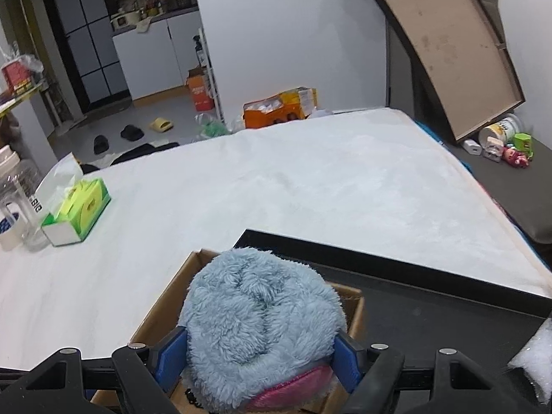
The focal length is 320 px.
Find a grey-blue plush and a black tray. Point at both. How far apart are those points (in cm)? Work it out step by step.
Grey-blue plush: at (261, 316), depth ~ 11.9 cm
Black tray: at (421, 311), depth ~ 31.3 cm
Difference across the image ~ 18.2 cm
Depth difference = 31.3 - 11.9 = 19.4 cm
Total distance = sqrt(difference across the image**2 + depth difference**2) = sqrt(18.2**2 + 19.4**2) = 26.6 cm
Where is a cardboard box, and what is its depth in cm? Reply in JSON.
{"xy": [161, 319], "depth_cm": 25.2}
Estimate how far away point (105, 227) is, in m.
0.538
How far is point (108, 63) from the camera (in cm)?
247.1
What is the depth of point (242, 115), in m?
1.508
